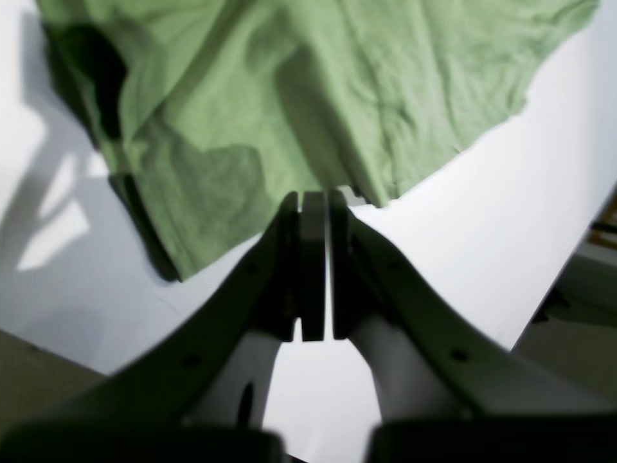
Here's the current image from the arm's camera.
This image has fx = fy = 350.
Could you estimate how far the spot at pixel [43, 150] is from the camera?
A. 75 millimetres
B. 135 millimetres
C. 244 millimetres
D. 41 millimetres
B
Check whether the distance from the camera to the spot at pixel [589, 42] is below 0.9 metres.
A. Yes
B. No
A
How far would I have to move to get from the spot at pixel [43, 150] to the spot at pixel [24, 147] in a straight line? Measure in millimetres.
6 millimetres.
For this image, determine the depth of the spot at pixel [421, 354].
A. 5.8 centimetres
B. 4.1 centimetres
A
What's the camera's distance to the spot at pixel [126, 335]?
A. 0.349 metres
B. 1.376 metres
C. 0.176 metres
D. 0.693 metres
C
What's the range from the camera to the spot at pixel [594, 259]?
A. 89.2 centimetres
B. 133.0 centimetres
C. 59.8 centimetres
B
